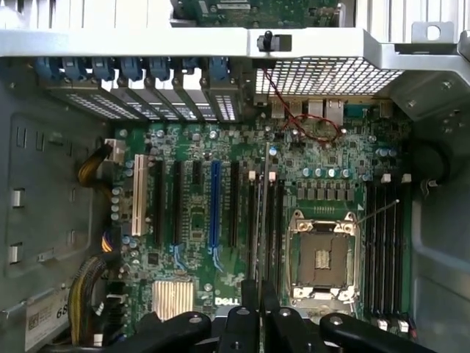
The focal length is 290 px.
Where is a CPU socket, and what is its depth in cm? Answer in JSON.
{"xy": [324, 257], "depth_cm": 30.8}
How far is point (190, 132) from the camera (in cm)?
32.0
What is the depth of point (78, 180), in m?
0.27
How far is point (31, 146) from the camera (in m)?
0.21
